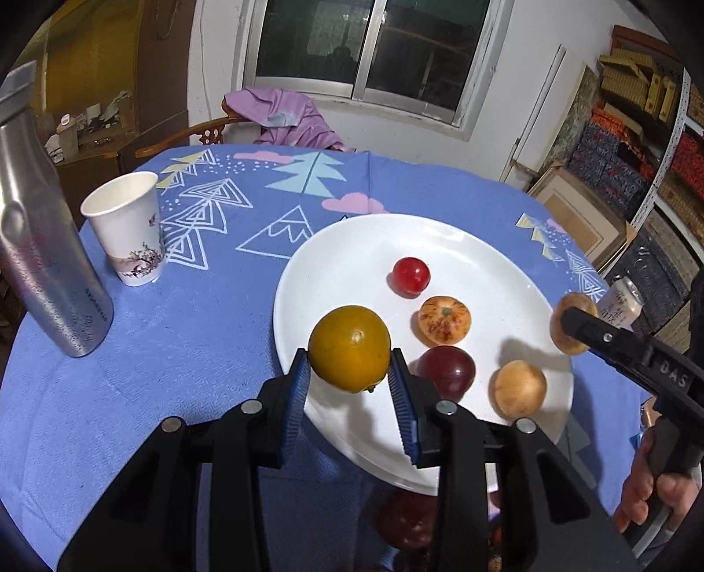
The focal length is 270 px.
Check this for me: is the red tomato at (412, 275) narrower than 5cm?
yep
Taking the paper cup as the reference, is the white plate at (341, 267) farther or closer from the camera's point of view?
farther
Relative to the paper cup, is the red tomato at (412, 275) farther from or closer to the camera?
farther
